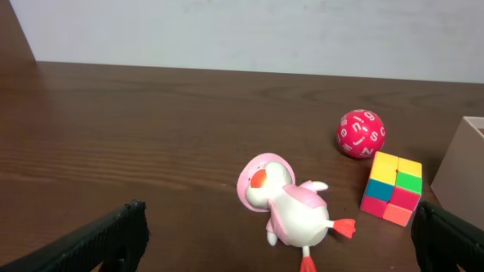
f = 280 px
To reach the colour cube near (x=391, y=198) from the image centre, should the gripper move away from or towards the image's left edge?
Away from
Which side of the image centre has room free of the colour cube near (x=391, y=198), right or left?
Left
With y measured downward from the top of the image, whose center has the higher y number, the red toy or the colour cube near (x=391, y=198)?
The colour cube
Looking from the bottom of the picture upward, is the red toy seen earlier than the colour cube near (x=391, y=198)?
No
